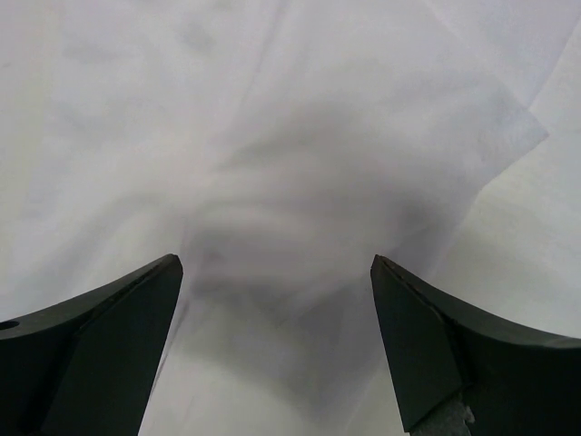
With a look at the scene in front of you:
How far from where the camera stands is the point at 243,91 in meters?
0.166

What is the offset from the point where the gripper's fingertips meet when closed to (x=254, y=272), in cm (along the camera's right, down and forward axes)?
(-1.2, 0.8, 3.1)

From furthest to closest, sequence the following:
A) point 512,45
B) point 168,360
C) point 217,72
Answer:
point 168,360 → point 217,72 → point 512,45

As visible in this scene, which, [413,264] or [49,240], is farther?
[49,240]

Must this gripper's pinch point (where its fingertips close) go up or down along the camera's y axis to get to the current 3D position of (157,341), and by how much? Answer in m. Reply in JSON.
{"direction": "down", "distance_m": 0.025}

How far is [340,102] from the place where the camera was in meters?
0.158

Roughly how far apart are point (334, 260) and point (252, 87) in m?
0.090

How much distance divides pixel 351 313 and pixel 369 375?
1.34 inches

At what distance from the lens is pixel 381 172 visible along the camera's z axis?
16.0 cm

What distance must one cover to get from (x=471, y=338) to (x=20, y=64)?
0.783ft

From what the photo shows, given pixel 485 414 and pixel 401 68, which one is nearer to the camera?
pixel 485 414

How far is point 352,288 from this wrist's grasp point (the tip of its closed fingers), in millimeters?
45

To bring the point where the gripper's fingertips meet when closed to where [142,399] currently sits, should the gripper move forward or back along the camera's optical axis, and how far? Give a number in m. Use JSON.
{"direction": "back", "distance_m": 0.038}

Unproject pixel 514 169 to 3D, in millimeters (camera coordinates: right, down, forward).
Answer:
(95, -23, 149)

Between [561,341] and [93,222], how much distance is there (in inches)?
8.08

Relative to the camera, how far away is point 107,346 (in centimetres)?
8.9

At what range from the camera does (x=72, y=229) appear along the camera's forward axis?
0.197 m

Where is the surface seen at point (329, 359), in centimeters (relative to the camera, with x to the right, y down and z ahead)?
(2.0, 6.9, 18.1)

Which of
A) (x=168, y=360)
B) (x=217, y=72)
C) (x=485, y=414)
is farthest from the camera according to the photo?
(x=168, y=360)

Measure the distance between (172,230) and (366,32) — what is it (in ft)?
0.433

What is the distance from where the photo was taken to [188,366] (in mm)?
198

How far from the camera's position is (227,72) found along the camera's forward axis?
0.544ft

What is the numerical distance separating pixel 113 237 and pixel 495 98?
197mm

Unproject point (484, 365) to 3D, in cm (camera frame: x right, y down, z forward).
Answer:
(3.5, 2.6, 6.4)

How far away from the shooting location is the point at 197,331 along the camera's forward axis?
0.193m

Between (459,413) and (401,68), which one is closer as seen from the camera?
(459,413)

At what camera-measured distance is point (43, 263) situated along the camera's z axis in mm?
205
